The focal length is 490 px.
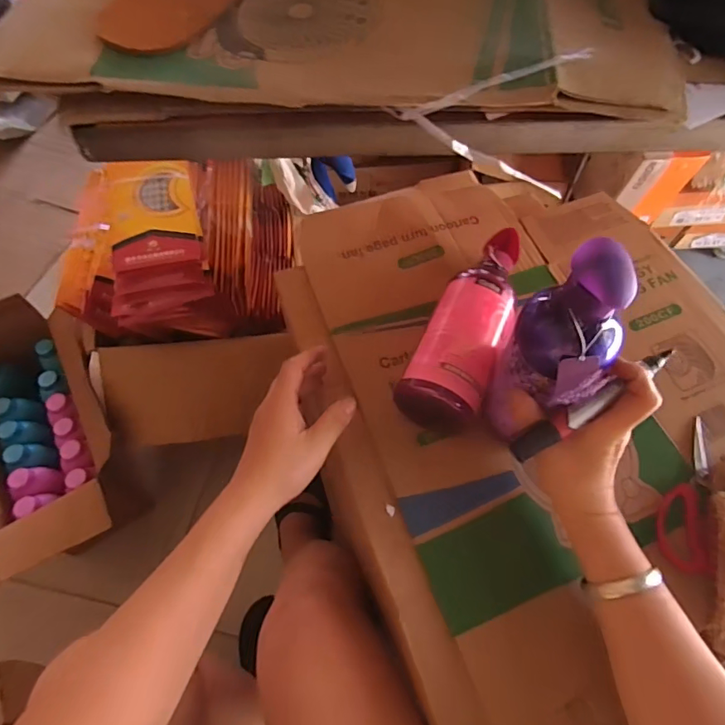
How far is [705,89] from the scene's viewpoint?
0.951 ft

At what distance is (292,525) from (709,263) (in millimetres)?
1109

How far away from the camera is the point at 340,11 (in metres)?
0.317

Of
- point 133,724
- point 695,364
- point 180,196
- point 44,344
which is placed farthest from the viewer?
point 44,344

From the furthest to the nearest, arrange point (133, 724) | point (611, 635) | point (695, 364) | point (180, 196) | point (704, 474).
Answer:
1. point (180, 196)
2. point (695, 364)
3. point (704, 474)
4. point (611, 635)
5. point (133, 724)

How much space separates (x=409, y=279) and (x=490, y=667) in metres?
0.371

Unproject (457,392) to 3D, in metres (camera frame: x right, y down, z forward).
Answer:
(0.084, 0.024, 0.433)

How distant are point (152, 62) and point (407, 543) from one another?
409 millimetres

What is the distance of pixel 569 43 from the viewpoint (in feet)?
0.921

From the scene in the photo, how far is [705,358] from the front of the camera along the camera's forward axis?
502mm

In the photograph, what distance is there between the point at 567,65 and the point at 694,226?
2.832 feet

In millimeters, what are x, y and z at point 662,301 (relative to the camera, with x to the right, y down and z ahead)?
(333, -70, 534)

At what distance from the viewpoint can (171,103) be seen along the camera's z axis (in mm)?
302

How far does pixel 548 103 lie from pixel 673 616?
0.346 m

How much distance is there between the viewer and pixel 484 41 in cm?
29.6

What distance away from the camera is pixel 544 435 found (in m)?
0.375

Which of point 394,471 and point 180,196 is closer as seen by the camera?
point 394,471

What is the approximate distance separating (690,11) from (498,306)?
256mm

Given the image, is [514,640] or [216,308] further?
[216,308]

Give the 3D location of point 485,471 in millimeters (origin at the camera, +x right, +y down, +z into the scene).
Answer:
(117, 100, 472)

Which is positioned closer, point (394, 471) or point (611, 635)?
point (611, 635)

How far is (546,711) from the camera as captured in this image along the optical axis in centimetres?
38.2

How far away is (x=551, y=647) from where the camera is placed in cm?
39.9
